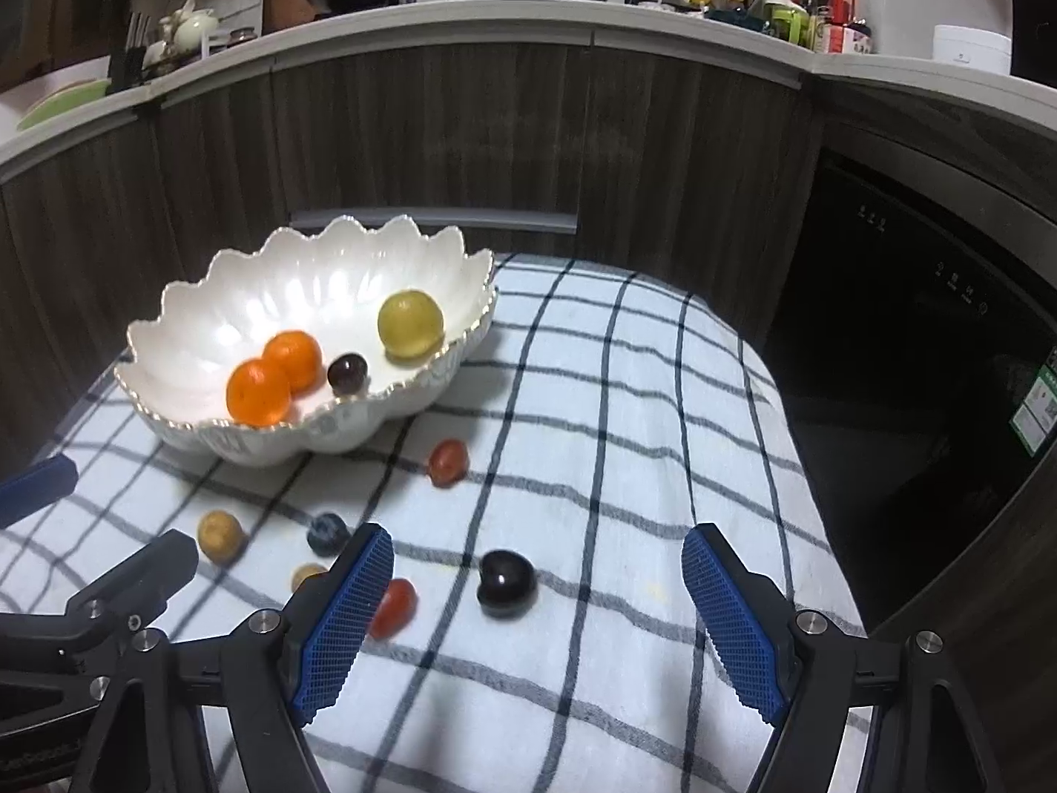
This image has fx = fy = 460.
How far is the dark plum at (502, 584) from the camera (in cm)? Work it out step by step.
True span ≈ 2.4 cm
Edges: (479, 582), (536, 587)
Span in pixels = √((536 − 479)² + (587 − 582)²) = 57 px
Depth = focal length × true span ÷ span in pixels = 460 × 2.4 ÷ 57 = 19.4 cm
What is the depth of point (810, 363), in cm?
64.4
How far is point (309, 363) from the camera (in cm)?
27.6
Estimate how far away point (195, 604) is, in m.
0.167
